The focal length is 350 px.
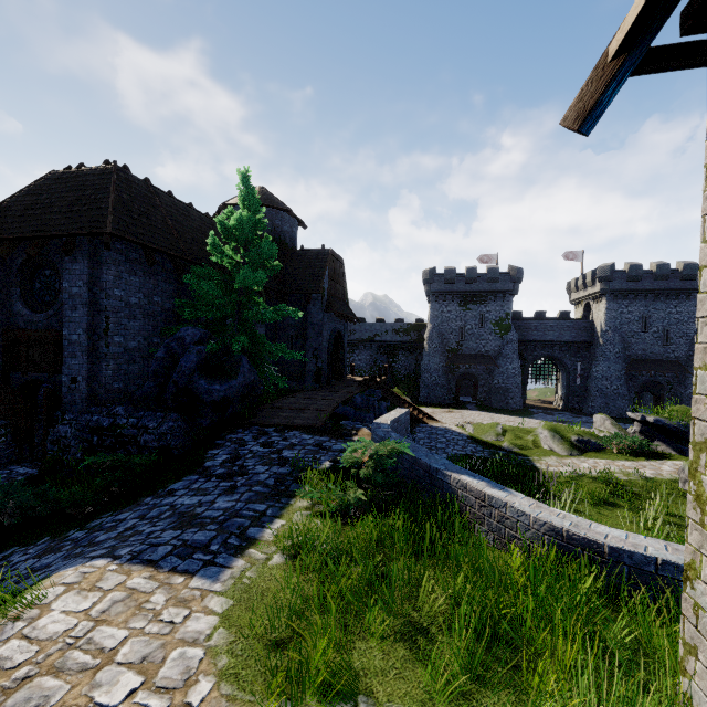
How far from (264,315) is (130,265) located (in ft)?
15.4

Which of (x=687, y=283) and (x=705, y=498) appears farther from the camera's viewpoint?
(x=687, y=283)

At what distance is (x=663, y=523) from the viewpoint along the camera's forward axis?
32.7 feet

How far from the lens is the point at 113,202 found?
11.3m

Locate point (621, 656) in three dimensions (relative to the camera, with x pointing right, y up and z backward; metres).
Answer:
(2.39, -2.70, -3.15)

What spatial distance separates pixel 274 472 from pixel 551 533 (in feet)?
17.3

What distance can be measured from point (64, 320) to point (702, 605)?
1480 centimetres

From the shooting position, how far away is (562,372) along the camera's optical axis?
4656 cm

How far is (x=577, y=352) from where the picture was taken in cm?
4450

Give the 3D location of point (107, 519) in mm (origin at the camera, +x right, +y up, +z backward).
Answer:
(-4677, -3164, -6727)

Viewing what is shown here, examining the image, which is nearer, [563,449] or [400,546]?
[400,546]

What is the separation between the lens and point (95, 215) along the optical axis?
1107 cm

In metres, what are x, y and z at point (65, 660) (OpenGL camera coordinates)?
(-2.49, -2.65, -3.05)

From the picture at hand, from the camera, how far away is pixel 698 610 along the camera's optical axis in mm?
2518

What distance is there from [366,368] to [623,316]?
31.5 meters

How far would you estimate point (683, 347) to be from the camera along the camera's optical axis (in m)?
39.1

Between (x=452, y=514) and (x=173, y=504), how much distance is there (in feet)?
16.5

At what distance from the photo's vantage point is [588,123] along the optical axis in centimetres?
259

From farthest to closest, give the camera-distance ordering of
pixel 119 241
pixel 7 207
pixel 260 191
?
pixel 260 191
pixel 7 207
pixel 119 241

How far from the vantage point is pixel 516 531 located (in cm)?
486

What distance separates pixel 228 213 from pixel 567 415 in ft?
131

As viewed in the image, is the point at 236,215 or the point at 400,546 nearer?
the point at 400,546

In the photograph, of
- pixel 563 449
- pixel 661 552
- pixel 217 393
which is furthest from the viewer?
pixel 563 449
